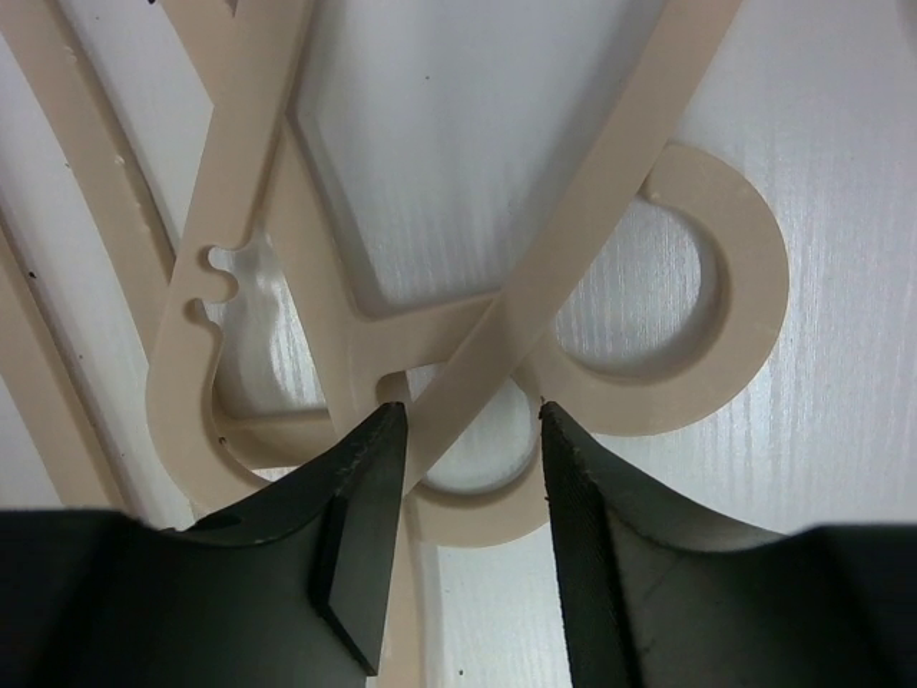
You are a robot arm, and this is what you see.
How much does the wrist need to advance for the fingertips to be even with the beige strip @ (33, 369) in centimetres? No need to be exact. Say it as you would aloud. two centimetres
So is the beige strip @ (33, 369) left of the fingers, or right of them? left
